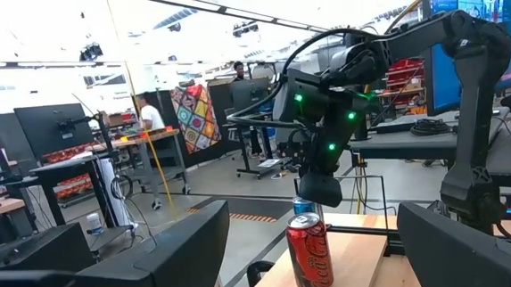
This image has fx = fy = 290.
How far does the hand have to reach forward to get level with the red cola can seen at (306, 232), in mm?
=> Roughly 291 millimetres
